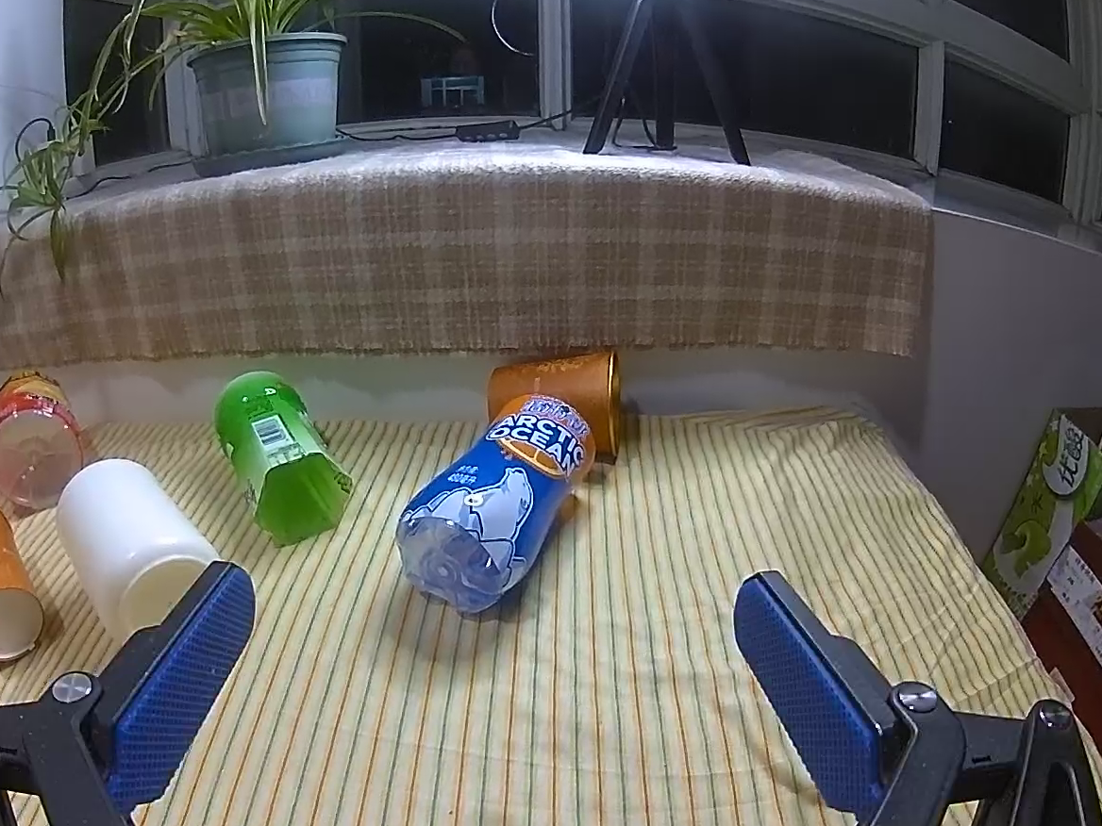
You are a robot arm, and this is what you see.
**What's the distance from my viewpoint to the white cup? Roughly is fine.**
21 centimetres.

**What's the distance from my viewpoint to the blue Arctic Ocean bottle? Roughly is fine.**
25 centimetres.

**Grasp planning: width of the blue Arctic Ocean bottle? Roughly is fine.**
About 6 centimetres.

